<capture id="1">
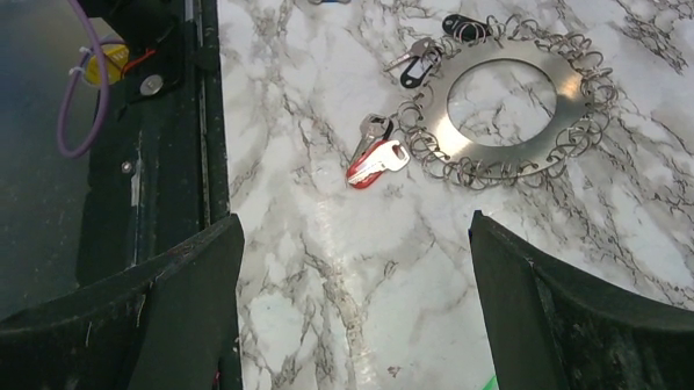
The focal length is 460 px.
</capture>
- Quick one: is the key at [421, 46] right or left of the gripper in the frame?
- Right.
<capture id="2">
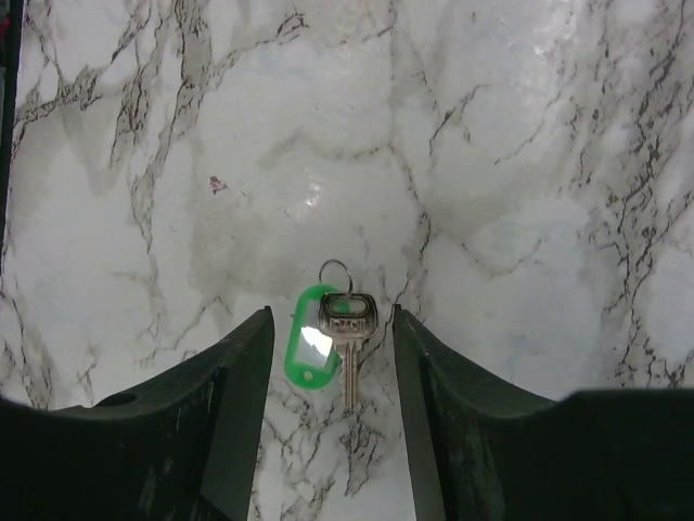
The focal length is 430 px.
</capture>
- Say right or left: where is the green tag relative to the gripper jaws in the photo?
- Left.
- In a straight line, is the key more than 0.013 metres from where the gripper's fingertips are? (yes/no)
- Yes.
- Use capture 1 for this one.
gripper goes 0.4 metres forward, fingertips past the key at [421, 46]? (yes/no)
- Yes.
